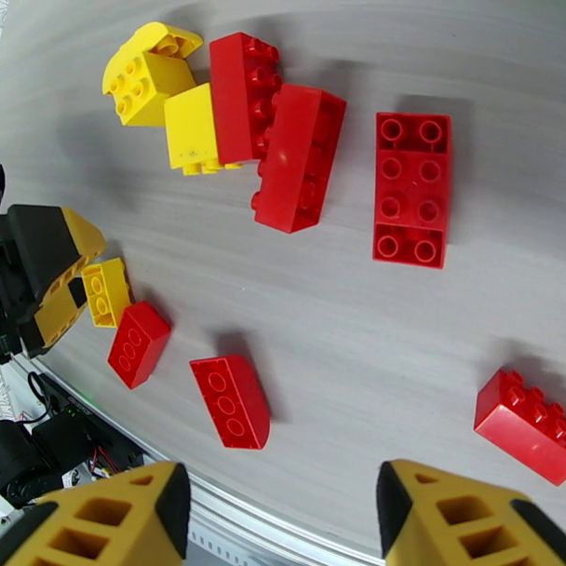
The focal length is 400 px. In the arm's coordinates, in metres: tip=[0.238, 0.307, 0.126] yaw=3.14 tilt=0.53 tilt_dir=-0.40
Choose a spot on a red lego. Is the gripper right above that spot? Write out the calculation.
Red lego: at (529, 427)
Where the gripper would land: (405, 329)
Offset right in the image ≈ 0.070 m
Offset up in the image ≈ -0.026 m
Image right, in the arm's axes = (cos(yaw), sin(yaw)) = (cos(3.14), sin(3.14)) = (-1.000, 0.002)
Image up, in the arm's axes = (-sin(yaw), cos(yaw)) = (-0.002, -1.000)
Move = offset right × image right + offset up × image up = 0.070 × (-1.000, 0.002) + (-0.026) × (-0.002, -1.000) = (-0.070, 0.026) m
New position = tip + move = (0.238, 0.307) + (-0.070, 0.026) = (0.168, 0.333) m
Length of the move = √((-0.070)² + 0.026²) = 0.075 m
Lined up (within 0.02 m)? 0.075 ≥ 0.02, so no
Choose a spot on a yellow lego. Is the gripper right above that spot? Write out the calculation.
Yellow lego: at (107, 289)
Where the gripper would land: (405, 329)
Offset right in the image ≈ -0.201 m
Offset up in the image ≈ 0.001 m
Image right, in the arm's axes = (cos(yaw), sin(yaw)) = (cos(3.14), sin(3.14)) = (-1.000, 0.002)
Image up, in the arm's axes = (-sin(yaw), cos(yaw)) = (-0.002, -1.000)
Move = offset right × image right + offset up × image up = -0.201 × (-1.000, 0.002) + 0.001 × (-0.002, -1.000) = (0.201, -0.001) m
New position = tip + move = (0.238, 0.307) + (0.201, -0.001) = (0.439, 0.306) m
Length of the move = √(0.201² + (-0.001)²) = 0.201 m
Lined up (within 0.02 m)? 0.201 ≥ 0.02, so no
